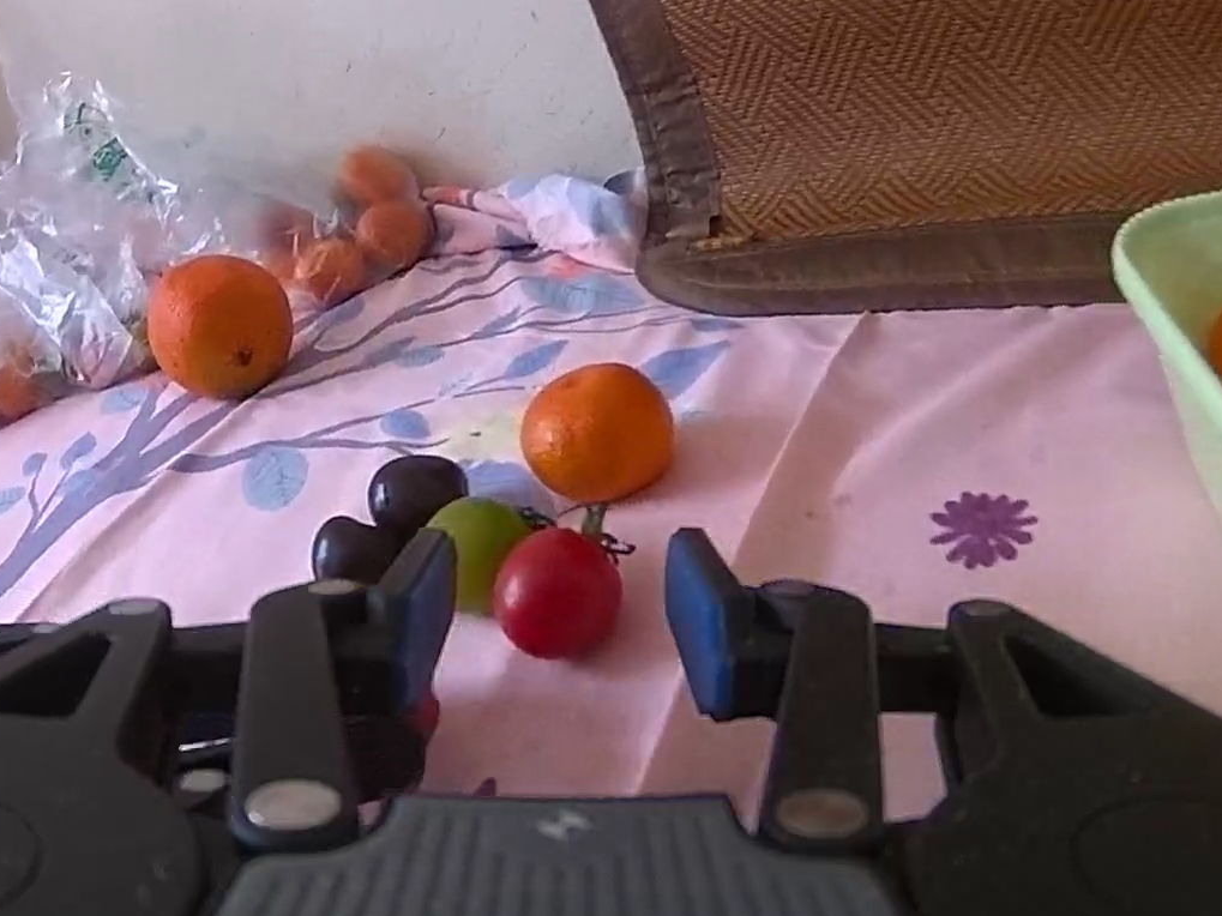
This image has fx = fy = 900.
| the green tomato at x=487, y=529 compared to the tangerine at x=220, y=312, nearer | The green tomato. |
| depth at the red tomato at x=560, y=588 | 188 mm. |
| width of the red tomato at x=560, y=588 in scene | 28 mm. |
